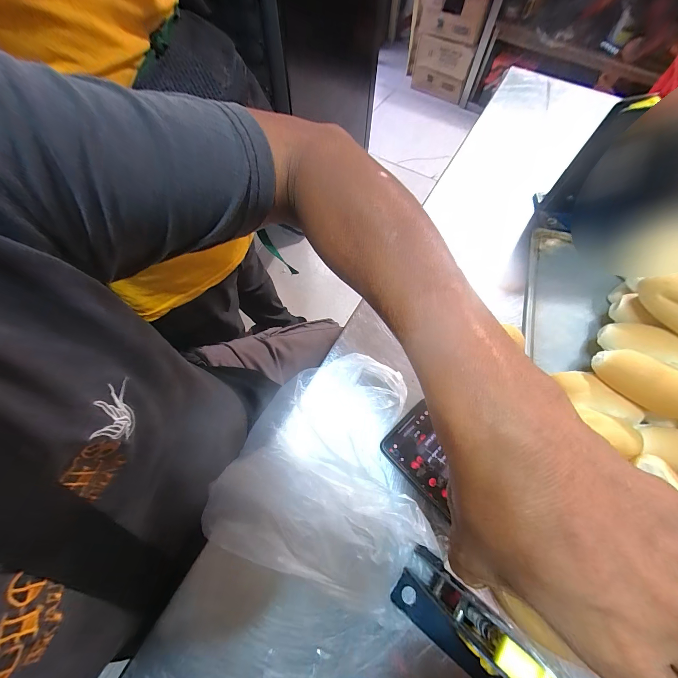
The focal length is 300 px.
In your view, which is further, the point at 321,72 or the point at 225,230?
the point at 321,72

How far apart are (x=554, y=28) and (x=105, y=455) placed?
2.024 meters

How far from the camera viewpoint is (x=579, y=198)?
411mm

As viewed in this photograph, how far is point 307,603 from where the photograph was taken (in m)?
0.265

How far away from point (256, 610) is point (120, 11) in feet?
1.685

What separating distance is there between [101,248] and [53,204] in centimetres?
3.0

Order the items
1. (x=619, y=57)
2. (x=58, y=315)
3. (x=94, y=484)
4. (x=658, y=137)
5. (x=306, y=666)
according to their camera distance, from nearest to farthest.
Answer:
1. (x=58, y=315)
2. (x=94, y=484)
3. (x=306, y=666)
4. (x=658, y=137)
5. (x=619, y=57)

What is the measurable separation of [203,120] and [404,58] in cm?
220.3

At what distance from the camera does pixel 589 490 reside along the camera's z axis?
119 mm

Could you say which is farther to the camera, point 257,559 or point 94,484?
point 257,559

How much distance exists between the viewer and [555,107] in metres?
0.612

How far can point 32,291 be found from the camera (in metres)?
0.149

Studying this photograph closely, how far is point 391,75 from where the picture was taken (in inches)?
68.21

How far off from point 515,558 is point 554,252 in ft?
1.418

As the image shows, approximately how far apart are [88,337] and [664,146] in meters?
0.584

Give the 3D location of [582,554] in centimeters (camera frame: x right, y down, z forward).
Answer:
(9.2, 8.2, 11.5)

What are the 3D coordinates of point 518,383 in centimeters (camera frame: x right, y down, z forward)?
(7.8, 1.9, 13.3)

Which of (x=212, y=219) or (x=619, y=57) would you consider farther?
(x=619, y=57)

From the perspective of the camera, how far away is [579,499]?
11.8 centimetres

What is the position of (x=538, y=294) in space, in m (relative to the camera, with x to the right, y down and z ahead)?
(0.258, -0.058, 0.392)

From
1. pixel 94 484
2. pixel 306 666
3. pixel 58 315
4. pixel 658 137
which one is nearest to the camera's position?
pixel 58 315

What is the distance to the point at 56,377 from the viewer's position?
0.160 metres

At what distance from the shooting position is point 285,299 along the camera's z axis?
49.72 inches
